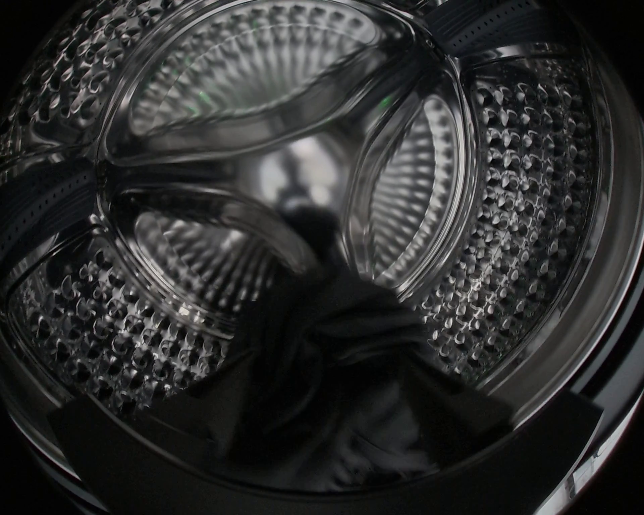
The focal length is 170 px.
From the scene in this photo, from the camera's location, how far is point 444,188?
212 mm

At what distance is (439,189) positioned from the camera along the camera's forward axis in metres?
0.214

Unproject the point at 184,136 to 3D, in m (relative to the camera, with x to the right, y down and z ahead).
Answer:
(-0.126, -0.110, 0.113)

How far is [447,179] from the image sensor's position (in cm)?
20.4

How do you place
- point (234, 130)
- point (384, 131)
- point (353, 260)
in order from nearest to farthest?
point (234, 130), point (384, 131), point (353, 260)

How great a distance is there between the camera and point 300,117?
121 mm

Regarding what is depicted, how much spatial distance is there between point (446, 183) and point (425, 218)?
6.1 centimetres

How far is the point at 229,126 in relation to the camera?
0.378 ft

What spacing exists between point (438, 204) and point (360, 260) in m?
0.152

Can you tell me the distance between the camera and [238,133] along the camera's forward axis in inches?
4.70

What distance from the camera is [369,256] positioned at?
0.216 meters

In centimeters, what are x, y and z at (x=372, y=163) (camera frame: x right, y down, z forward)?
(4.9, -9.2, 15.5)

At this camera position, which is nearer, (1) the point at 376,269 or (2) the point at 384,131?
(2) the point at 384,131

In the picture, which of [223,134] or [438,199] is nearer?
[223,134]

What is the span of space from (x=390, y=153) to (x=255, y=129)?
0.132 m

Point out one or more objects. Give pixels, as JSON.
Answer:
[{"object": "drum floor", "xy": [174, 355]}]

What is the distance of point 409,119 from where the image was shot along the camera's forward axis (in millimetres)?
144
